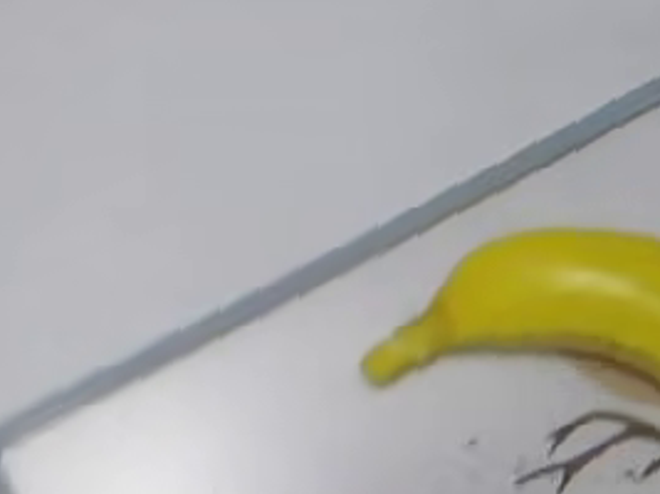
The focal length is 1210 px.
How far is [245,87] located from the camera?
377 mm

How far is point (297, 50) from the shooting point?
0.380 meters

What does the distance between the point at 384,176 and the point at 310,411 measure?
2.97 inches

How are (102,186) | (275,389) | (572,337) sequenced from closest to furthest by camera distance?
(572,337)
(275,389)
(102,186)

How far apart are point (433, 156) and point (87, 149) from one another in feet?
0.346

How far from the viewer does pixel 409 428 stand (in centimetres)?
33.6

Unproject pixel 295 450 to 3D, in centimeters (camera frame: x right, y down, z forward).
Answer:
(-1.0, 5.7, 33.5)

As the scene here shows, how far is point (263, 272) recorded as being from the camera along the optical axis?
35.6cm

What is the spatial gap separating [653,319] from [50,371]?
0.166 m

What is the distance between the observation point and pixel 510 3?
38.4 cm

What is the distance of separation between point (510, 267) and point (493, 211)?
40 mm

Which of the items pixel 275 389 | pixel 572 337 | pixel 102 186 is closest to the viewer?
pixel 572 337

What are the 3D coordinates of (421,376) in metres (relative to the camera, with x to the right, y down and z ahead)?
(0.025, 0.036, 0.341)

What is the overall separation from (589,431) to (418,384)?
4.6cm

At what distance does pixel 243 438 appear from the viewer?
13.25 inches

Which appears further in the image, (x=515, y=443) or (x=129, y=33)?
(x=129, y=33)

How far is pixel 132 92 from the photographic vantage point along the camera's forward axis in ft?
1.237

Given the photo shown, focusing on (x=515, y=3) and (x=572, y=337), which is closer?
(x=572, y=337)

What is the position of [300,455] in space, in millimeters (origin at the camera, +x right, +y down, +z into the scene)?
(-8, 58, 335)

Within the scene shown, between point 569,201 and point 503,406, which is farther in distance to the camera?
point 569,201

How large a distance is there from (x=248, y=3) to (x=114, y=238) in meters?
0.087

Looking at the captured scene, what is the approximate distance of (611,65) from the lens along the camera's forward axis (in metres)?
0.375

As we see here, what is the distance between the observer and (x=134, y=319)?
1.159 ft
